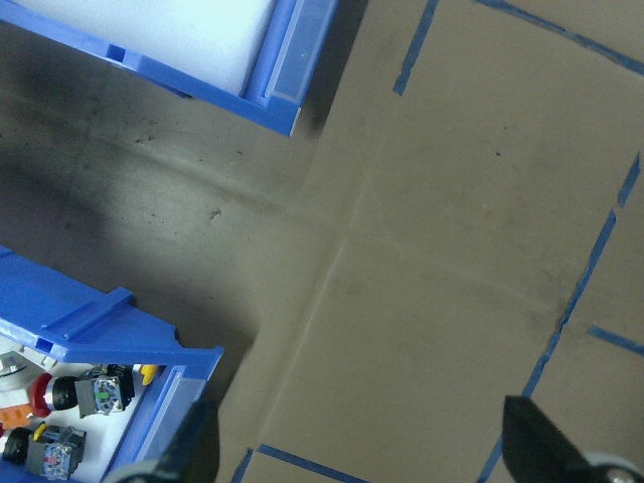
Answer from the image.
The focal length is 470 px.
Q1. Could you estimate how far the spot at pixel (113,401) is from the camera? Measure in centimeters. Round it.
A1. 40 centimeters from the camera.

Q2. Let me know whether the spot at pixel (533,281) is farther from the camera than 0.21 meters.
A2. yep

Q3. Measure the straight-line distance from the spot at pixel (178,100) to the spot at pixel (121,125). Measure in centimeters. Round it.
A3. Around 6 centimeters.

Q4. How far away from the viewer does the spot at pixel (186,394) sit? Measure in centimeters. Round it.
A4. Depth: 41 centimeters.

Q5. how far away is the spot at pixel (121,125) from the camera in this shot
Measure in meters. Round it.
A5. Maybe 0.43 meters.

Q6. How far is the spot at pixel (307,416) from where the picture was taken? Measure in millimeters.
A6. It's roughly 473 millimeters from the lens.

